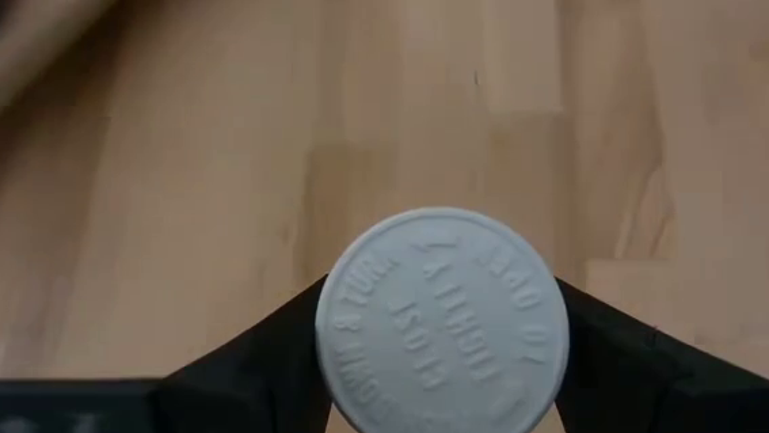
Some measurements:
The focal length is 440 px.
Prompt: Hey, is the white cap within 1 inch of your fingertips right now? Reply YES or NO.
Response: NO

